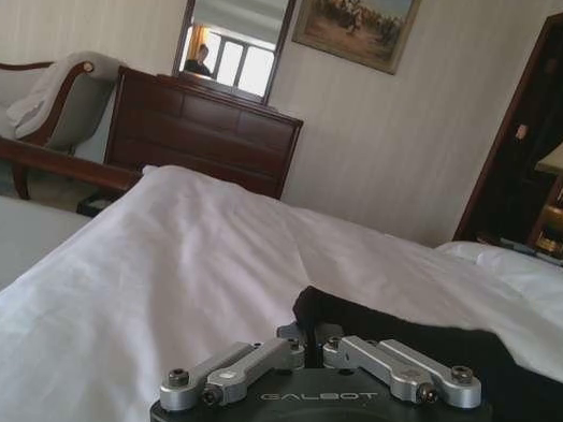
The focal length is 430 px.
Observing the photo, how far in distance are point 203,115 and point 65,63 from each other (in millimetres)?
804

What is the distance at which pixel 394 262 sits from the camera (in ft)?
3.33

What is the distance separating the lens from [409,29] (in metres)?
3.15

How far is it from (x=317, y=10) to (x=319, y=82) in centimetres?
48.1

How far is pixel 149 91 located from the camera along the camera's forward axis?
2646 millimetres

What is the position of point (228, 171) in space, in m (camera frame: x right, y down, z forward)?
(-0.347, -0.257, 2.791)

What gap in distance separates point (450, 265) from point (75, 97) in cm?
220.7

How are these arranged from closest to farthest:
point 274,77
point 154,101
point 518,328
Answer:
point 518,328 < point 154,101 < point 274,77

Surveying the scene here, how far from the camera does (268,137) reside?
9.090 ft

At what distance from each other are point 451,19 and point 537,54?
26.75 inches

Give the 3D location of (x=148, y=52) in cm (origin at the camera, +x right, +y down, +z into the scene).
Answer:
(-92.8, -111.0, 302.1)

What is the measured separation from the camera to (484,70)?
327.2 cm

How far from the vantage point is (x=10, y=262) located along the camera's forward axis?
831mm

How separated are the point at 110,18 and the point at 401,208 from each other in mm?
2556

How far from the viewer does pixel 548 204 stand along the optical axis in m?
2.25

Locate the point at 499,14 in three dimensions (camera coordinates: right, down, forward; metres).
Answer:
(1.608, -1.452, 3.188)

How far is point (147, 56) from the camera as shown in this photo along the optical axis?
9.932 feet

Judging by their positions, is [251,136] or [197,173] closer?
[197,173]

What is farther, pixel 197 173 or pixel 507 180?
pixel 507 180

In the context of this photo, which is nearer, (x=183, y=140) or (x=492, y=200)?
(x=183, y=140)

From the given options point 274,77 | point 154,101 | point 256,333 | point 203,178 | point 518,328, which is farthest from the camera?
point 274,77

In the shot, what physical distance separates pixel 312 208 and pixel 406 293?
8.425ft

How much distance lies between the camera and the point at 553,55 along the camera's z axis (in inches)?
123.71
